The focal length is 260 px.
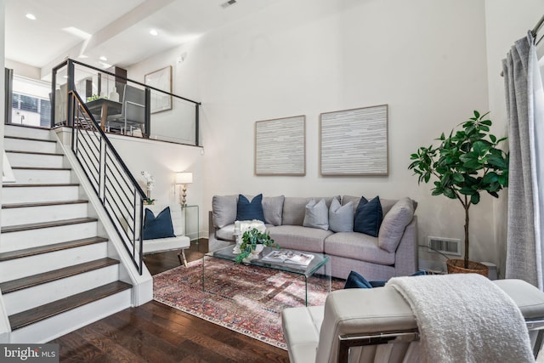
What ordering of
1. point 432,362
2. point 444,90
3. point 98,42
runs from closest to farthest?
point 432,362 < point 444,90 < point 98,42

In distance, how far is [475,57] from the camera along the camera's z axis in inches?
119

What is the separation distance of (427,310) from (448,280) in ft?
0.50

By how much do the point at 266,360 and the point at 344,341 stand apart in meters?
1.34

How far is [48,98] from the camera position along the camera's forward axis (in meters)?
7.50

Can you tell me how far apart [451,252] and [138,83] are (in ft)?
17.6

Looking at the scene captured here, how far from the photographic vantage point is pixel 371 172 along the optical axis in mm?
3588

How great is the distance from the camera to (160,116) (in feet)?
16.0

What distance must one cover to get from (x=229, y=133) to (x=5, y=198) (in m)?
3.19

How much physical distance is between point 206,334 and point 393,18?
4232 millimetres

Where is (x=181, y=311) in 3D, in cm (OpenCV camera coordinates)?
(-78, 112, 224)

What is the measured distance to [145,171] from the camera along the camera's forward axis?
4.39 m

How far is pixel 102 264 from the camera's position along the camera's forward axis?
239 cm

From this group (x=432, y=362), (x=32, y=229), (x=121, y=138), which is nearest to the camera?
(x=432, y=362)

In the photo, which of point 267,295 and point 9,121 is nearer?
point 267,295

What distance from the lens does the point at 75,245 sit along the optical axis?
2.40 metres

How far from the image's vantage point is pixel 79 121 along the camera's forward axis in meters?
3.55

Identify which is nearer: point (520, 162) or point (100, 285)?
point (520, 162)

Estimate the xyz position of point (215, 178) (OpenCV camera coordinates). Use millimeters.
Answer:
(-1109, -50, 5133)

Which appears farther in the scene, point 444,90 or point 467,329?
point 444,90

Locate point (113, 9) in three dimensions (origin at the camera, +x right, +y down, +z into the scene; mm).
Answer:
(-2953, -3198, 4875)

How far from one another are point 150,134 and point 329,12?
3584 mm

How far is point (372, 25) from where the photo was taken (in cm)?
363
